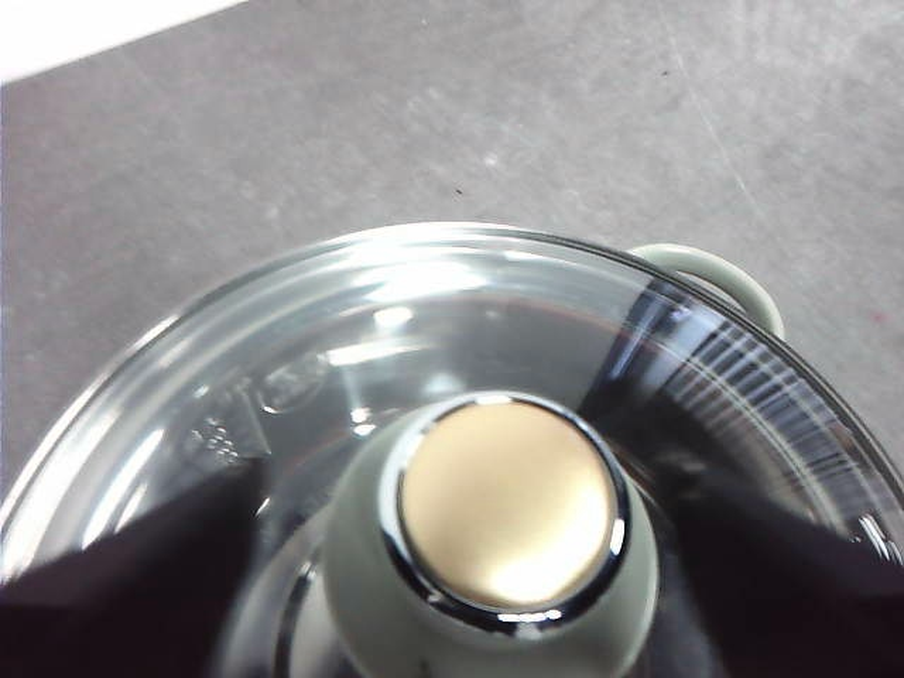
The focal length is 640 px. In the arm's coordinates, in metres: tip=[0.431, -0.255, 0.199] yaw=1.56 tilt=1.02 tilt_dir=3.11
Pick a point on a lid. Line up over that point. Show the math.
Lid: pixel (372, 325)
Spot straight below the gripper: (462, 469)
Gap right in the picture ~ -0.030 m
Gap up in the picture ~ 0.080 m
Picture right, in the arm's axes = (cos(yaw), sin(yaw)) = (cos(1.56), sin(1.56)) = (0.011, 1.000)
Picture up, in the arm's axes = (-sin(yaw), cos(yaw)) = (-1.000, 0.011)
Move = gap right * picture right + gap up * picture up = -0.030 * (0.011, 1.000) + 0.080 * (-1.000, 0.011) = (-0.080, -0.029) m
New position = tip + move = (0.431, -0.255) + (-0.080, -0.029) = (0.351, -0.284) m
Distance to move = sqrt((-0.080)**2 + (-0.029)**2) = 0.085 m
Lined up to begin with (within 0.02 m)? 0.085 >= 0.02, so no
